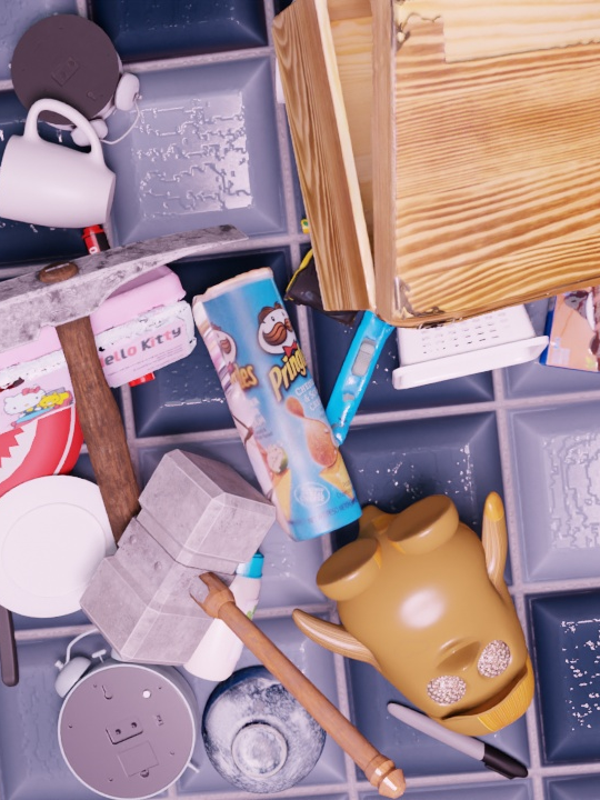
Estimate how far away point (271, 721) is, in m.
0.87
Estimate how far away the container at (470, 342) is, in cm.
86.8
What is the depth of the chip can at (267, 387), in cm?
87.7
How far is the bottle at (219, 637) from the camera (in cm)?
90.3
